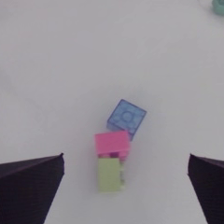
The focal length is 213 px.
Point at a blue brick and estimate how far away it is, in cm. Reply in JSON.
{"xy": [126, 117], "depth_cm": 22.2}
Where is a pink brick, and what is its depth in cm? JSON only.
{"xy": [111, 143], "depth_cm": 19.5}
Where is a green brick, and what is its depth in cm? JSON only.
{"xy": [110, 176], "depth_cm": 18.1}
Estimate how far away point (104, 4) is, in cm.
33.3
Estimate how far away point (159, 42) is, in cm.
30.0
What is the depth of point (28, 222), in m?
0.07
